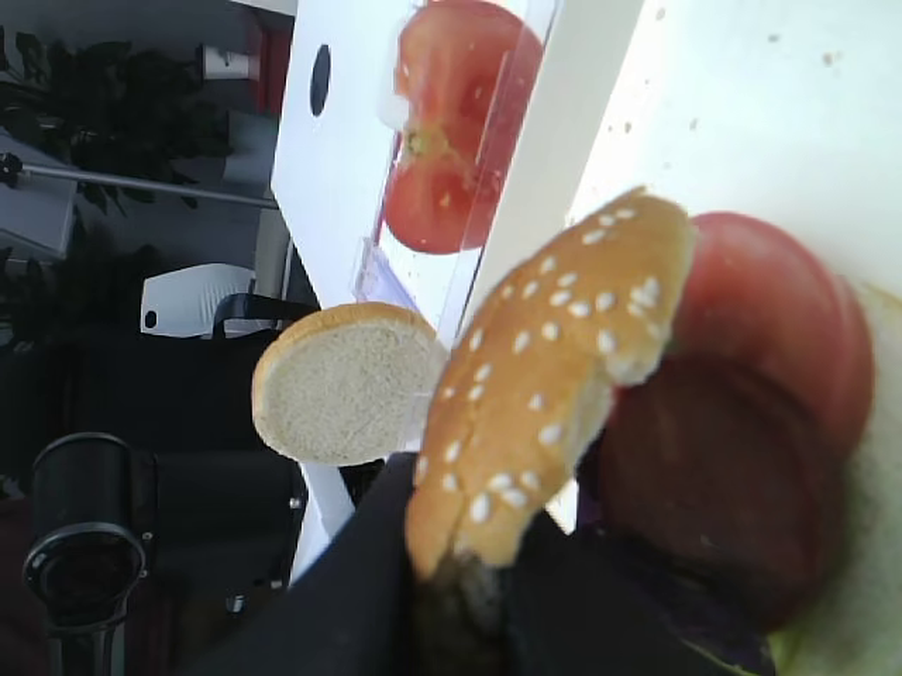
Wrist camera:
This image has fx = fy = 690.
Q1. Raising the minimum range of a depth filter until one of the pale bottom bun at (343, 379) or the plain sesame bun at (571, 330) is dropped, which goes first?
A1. the plain sesame bun

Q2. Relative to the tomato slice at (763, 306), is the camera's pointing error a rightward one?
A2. no

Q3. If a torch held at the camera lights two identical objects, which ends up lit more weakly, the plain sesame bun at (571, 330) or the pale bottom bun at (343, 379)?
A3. the pale bottom bun

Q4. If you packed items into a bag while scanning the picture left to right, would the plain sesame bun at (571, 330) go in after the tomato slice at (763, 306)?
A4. no

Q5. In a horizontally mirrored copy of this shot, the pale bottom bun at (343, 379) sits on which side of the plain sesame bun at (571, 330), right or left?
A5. right

